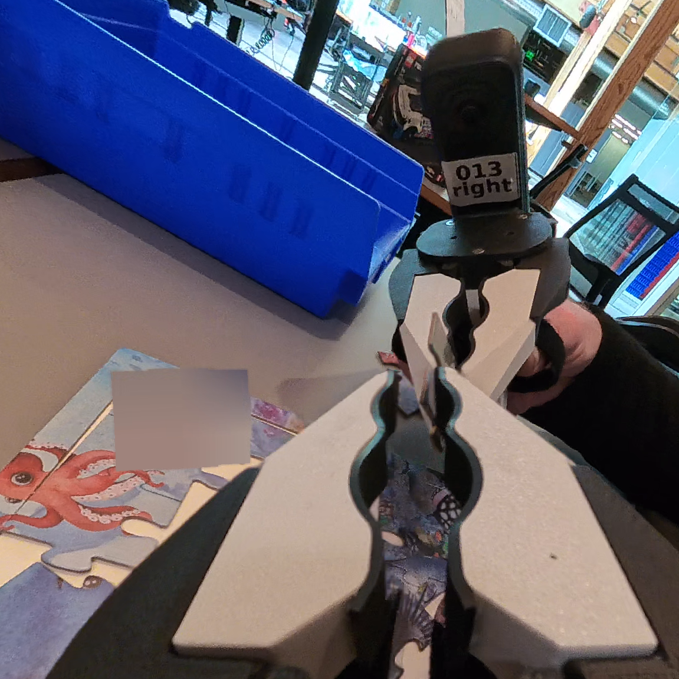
<question>Tell me the distance from the viewpoint to the blue bin at (171, 146). In centimetres, please.</question>
<answer>36.6 centimeters</answer>
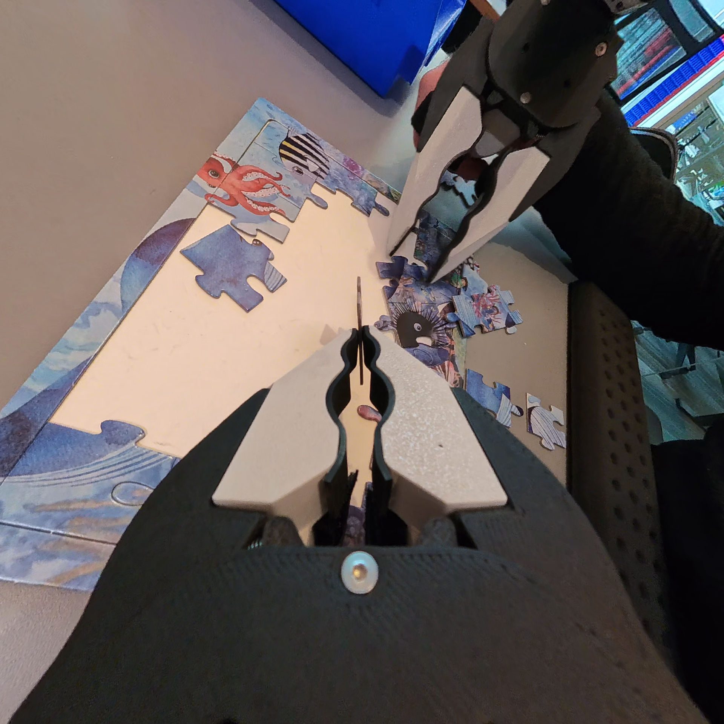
<question>Tell me the distance from the viewpoint to the blue bin at (372, 35). In centimetres, please.</question>
<answer>27.1 centimeters</answer>
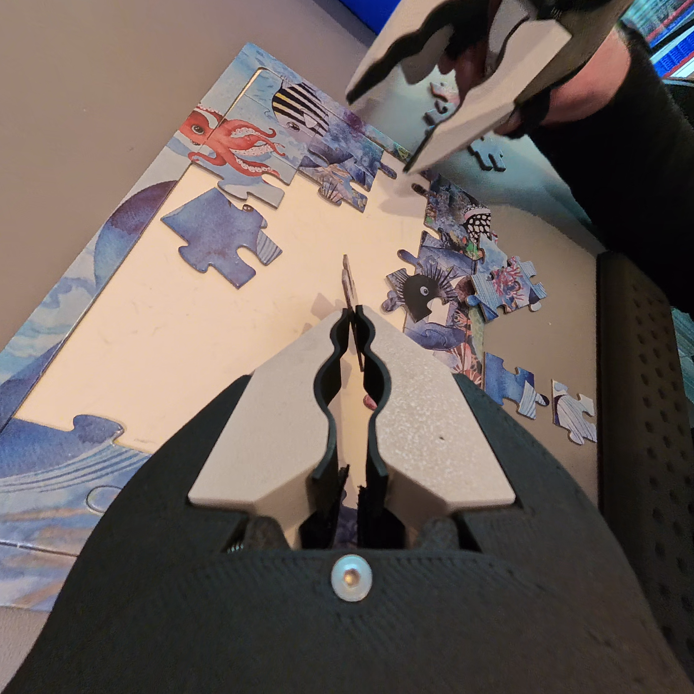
<question>Tell me the distance from the viewpoint to point (151, 266). In centimetres, please.</question>
<answer>15.0 centimeters</answer>
